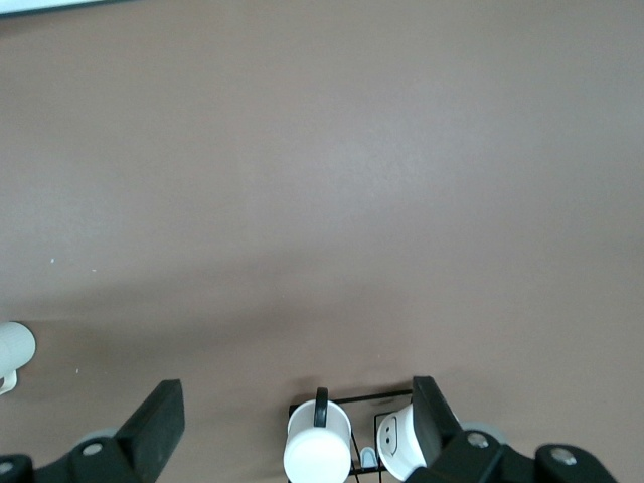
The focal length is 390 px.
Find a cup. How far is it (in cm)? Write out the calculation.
Position in the image: (318, 450)
Endpoints: (288, 435), (350, 435)
Apparent span = 350 - 288 = 62 px
Physical span: about 8.5 cm
Depth = focal length * physical span / apparent span = 390 * 8.5 / 62 = 53.5 cm
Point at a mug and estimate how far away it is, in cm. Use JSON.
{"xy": [398, 448], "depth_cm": 51.7}
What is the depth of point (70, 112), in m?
0.594
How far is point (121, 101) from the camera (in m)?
0.593
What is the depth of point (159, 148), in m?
0.600
